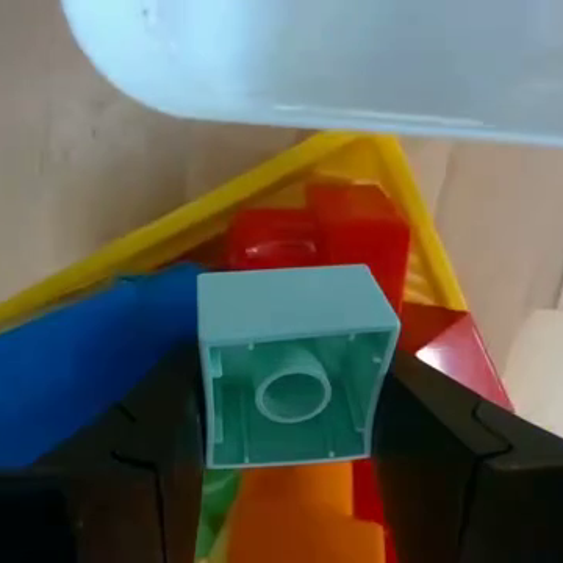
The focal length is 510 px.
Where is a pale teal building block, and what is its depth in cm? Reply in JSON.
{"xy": [299, 322], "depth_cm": 8.1}
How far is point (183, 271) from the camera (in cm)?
10.8
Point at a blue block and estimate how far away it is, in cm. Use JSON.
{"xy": [35, 380], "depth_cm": 10.1}
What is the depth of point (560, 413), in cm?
20.8
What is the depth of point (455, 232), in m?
0.183
